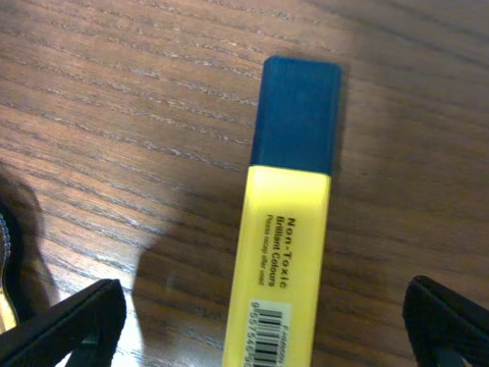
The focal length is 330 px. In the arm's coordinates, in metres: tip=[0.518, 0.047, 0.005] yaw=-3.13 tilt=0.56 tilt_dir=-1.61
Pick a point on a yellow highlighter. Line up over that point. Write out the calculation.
Yellow highlighter: at (271, 316)
Where the gripper would land: (260, 303)
Offset right in the image: about 0.003 m
Offset up in the image: about -0.003 m
Image right, in the arm's axes = (cos(yaw), sin(yaw)) = (cos(-3.13), sin(-3.13)) = (-1.000, -0.012)
Image up, in the arm's axes = (-sin(yaw), cos(yaw)) = (0.012, -1.000)
Move = offset right * image right + offset up * image up = 0.003 * (-1.000, -0.012) + (-0.003) * (0.012, -1.000) = (-0.003, 0.003) m
New position = tip + move = (0.518, 0.047) + (-0.003, 0.003) = (0.515, 0.050) m
Distance to move = sqrt((-0.003)^2 + 0.003^2) = 0.004 m
Lined up already (within 0.02 m)? 0.004 < 0.02, so yes
